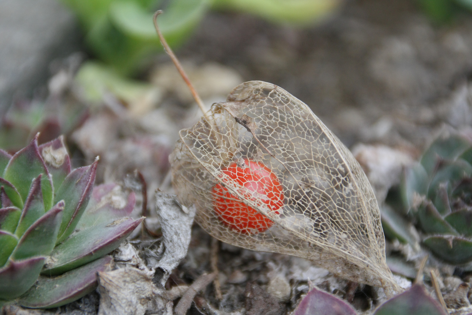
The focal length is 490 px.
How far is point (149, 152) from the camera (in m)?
0.12
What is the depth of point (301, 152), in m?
0.09
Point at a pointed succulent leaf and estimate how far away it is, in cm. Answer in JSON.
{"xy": [89, 245], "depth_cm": 8.5}
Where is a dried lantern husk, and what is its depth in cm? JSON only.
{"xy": [301, 173], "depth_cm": 8.9}
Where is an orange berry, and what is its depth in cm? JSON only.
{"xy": [254, 188], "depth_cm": 8.8}
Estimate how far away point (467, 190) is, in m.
0.10
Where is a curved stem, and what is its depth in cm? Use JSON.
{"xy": [178, 64], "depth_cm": 9.7}
